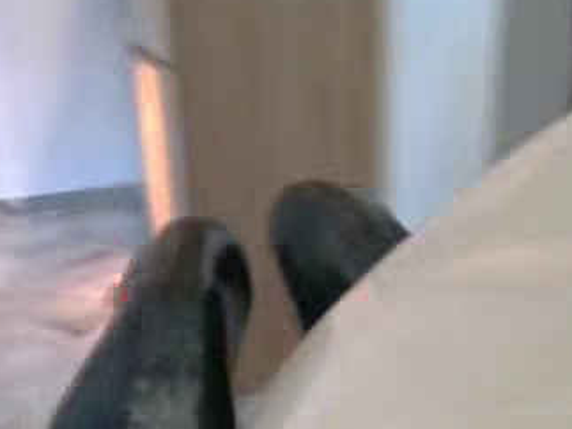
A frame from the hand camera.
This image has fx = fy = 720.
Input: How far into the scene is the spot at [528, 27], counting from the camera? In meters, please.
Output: 0.991
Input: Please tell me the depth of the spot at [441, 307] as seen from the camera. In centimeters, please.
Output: 8.3
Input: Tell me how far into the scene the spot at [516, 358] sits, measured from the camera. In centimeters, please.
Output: 7.3
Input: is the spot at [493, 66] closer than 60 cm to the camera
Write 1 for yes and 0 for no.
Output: 0
